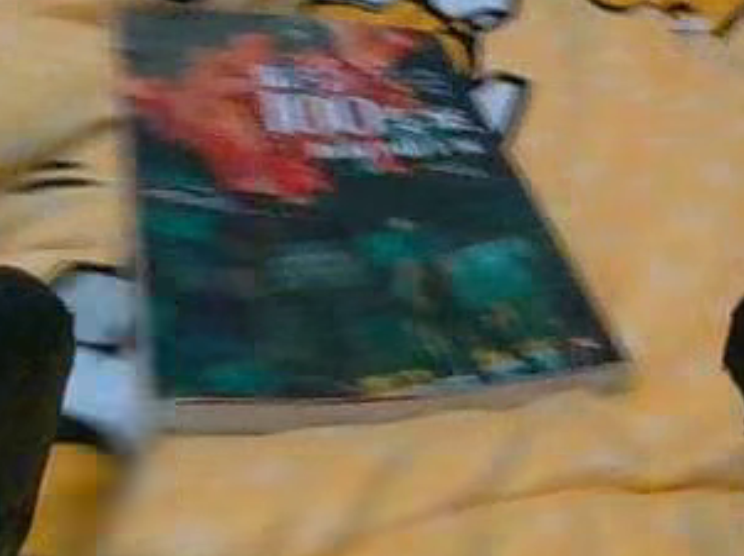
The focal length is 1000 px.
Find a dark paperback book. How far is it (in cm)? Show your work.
Pixel: (337, 211)
Endpoints: (133, 224), (536, 203)
Size in the image = sqrt((536 - 133)**2 + (224 - 203)**2) = 404 px
Actual size ~ 13.0 cm
Distance from the camera = focal length * actual size / size in the image = 1000 * 13.0 / 404 = 32.2 cm
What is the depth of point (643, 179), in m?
0.34
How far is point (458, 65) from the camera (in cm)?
39.7
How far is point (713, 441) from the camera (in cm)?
25.0
